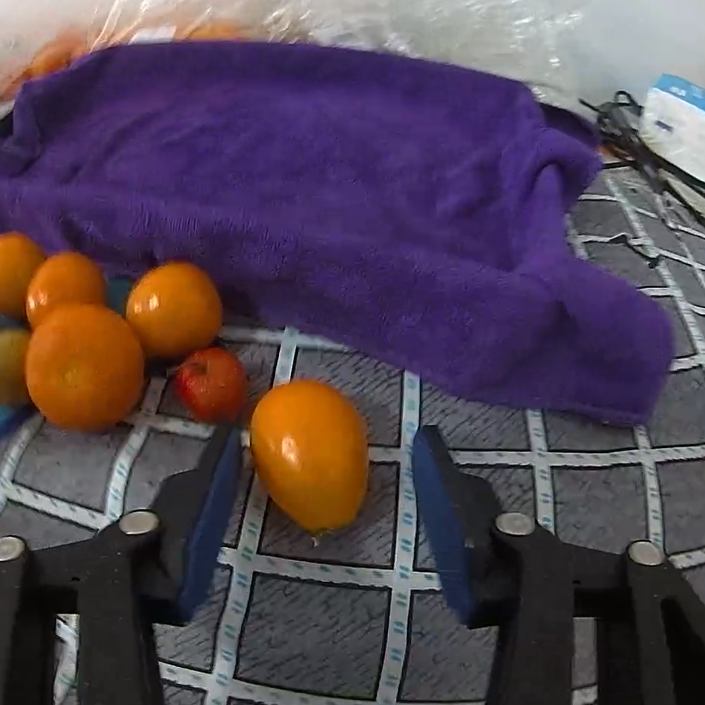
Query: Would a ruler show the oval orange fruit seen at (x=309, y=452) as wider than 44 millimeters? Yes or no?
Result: No.
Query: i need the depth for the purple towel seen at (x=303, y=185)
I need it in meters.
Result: 0.211
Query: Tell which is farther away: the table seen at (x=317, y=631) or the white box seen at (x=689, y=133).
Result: white box
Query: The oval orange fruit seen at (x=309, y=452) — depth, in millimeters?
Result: 109
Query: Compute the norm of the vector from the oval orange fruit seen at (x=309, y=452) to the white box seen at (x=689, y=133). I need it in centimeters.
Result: 37.3
